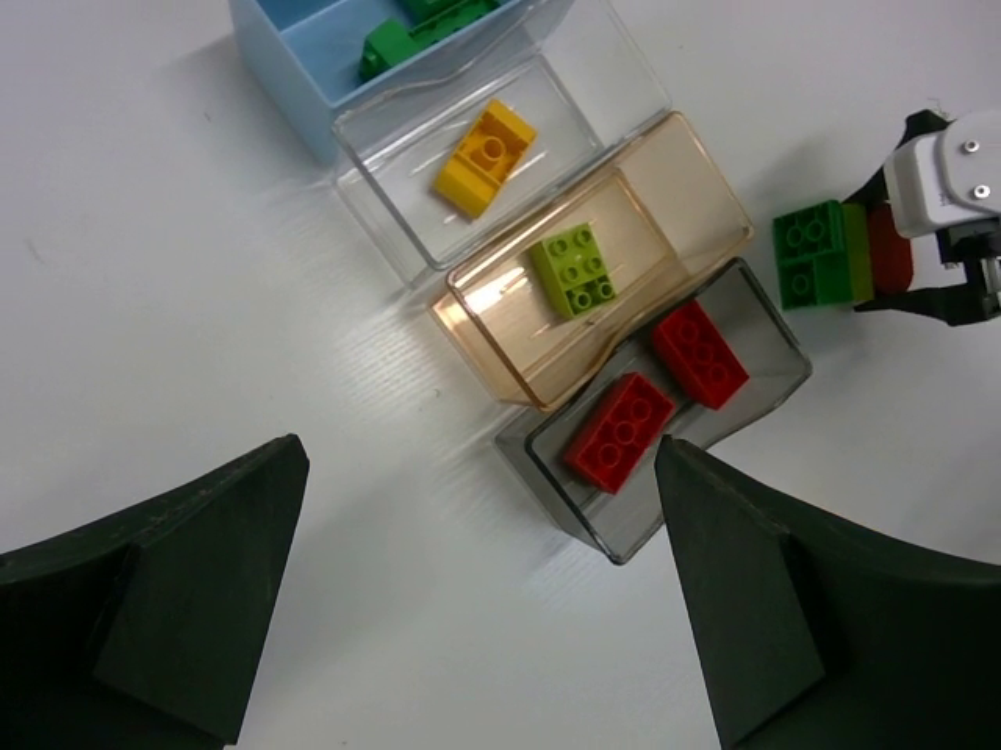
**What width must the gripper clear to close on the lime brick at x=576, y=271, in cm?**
It's about 3.7 centimeters across.

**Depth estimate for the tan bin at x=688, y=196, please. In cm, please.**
Maybe 35.0 centimeters.

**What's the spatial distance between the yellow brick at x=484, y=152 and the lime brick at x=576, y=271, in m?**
Best guess: 0.081 meters.

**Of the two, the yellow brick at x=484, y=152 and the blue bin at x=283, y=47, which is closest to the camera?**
The blue bin is closest.

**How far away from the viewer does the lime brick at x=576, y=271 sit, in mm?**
Depth: 341 millimeters.

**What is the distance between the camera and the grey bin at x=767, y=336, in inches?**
Roughly 13.6 inches.

